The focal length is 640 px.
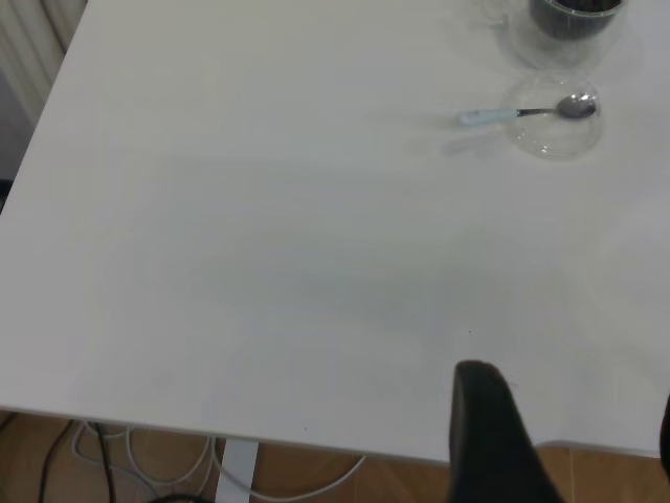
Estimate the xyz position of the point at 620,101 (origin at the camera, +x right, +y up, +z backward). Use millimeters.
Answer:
(250, 142, -582)

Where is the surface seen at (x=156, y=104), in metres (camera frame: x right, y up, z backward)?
(-0.165, 0.138, -0.574)

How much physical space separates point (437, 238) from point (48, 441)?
116.9 cm

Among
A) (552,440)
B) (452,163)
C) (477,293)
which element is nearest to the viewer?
(552,440)

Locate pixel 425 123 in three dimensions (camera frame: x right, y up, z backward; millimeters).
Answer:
(74, 121, -570)

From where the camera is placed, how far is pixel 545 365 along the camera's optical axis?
0.478 meters

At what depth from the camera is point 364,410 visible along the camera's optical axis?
0.463 m

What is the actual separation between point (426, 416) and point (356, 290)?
0.357 ft

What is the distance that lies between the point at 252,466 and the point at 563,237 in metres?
1.009

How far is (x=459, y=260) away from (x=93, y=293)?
28.7 cm

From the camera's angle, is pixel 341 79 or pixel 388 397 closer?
pixel 388 397

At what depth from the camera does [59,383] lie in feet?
1.540

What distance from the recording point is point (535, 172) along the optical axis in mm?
549

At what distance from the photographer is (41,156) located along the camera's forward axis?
54.9 centimetres

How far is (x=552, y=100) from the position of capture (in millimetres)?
582

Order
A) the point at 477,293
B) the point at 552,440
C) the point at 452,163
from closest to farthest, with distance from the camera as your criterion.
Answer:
the point at 552,440 → the point at 477,293 → the point at 452,163

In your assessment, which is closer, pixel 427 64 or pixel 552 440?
pixel 552 440

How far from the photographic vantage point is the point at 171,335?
19.08 inches

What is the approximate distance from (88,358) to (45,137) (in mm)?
207

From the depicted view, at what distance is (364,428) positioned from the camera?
0.458m

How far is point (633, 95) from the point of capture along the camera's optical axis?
1.917ft

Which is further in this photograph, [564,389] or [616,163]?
[616,163]

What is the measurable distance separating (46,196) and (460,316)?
13.77 inches
